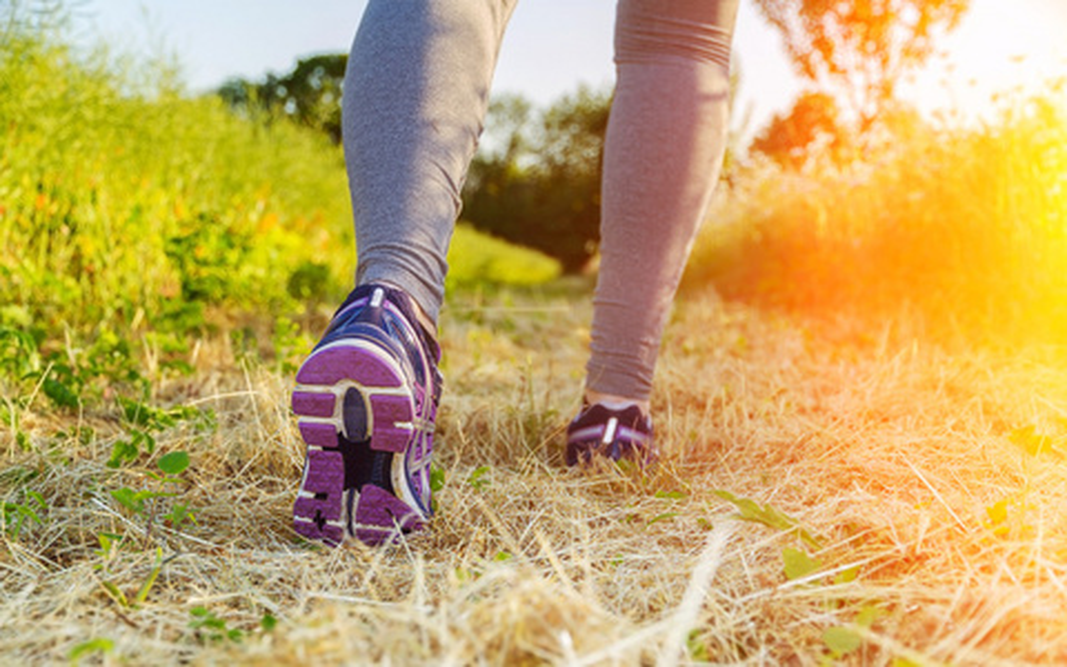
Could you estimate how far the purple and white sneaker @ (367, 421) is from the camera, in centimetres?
Roughly 80.8 cm from the viewpoint.
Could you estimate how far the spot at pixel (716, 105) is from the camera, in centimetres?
Roughly 106.4 cm from the viewpoint.
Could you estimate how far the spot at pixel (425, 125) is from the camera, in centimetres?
Roughly 88.3 cm from the viewpoint.
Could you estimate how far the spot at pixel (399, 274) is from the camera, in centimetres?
Roughly 86.3 cm from the viewpoint.
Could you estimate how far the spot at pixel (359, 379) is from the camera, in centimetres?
Roughly 79.2 cm from the viewpoint.
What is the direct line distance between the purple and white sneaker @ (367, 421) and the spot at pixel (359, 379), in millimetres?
Best guess: 36 mm.
